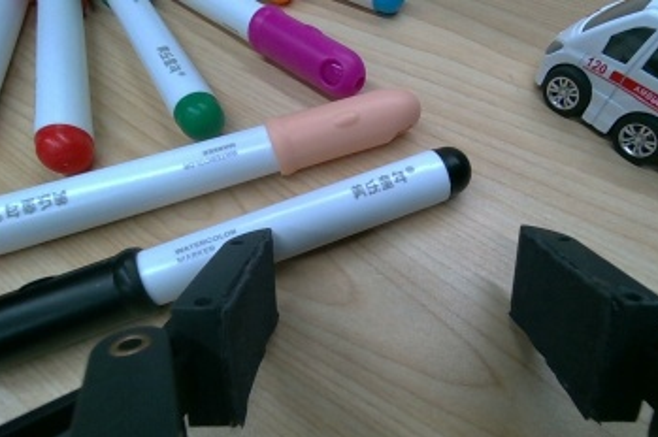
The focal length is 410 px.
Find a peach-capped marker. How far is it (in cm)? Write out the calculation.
Position in the image: (14, 221)
Edge pixels: (181, 148), (194, 195)
Apparent size = √((194 - 181)² + (195 - 148)²) = 49 px
True size ≈ 1.4 cm
Depth = focal length × true size / apparent size = 410 × 1.4 / 49 = 11.7 cm
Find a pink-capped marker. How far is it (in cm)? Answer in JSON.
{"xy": [289, 42], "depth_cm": 14.1}
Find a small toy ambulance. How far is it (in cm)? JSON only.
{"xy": [649, 70], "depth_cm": 11.3}
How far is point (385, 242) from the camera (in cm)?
11.6
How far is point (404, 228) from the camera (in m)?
0.118
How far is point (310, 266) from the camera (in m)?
0.112
